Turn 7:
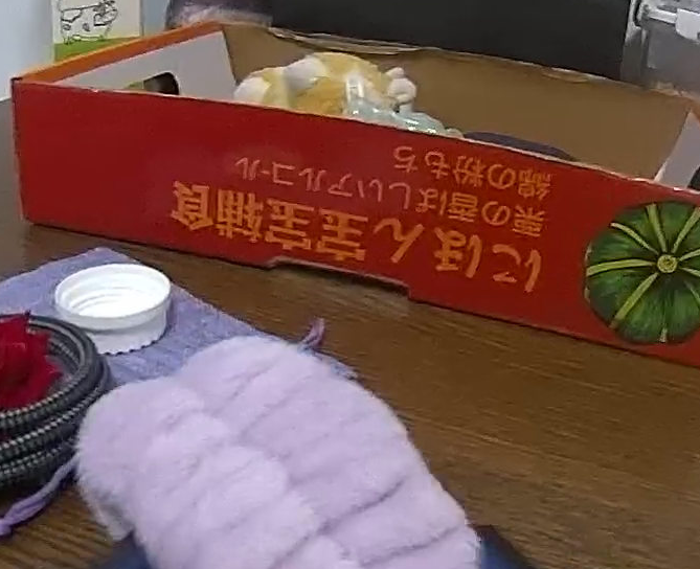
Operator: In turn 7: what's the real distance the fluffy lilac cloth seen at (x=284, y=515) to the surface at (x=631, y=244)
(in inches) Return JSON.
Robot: {"result_in": 7.9}
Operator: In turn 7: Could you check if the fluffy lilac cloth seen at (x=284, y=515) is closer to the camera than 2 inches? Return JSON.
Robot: {"result": false}
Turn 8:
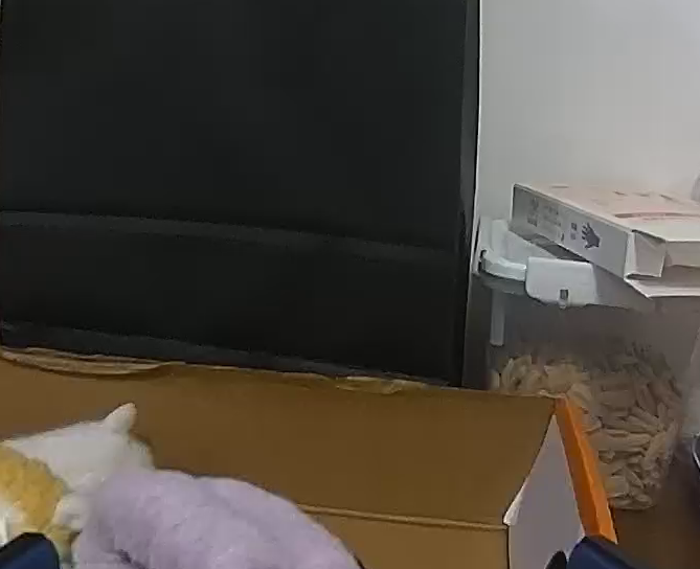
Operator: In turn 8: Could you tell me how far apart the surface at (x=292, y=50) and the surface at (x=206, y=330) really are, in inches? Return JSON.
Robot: {"result_in": 5.7}
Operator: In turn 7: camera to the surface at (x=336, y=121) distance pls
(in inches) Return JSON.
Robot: {"result_in": 11.4}
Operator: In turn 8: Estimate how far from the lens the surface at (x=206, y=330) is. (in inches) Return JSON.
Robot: {"result_in": 15.3}
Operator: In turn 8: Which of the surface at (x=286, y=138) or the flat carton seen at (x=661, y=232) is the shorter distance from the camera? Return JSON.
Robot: {"result": "flat carton seen at (x=661, y=232)"}
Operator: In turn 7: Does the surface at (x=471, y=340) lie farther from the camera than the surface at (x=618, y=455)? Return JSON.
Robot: {"result": true}
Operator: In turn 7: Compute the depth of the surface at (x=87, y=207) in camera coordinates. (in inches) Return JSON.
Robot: {"result_in": 13.5}
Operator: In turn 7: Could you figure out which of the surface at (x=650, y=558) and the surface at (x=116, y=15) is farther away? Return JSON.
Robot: {"result": "surface at (x=116, y=15)"}
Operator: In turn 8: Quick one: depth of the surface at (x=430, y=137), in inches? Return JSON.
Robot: {"result_in": 13.1}
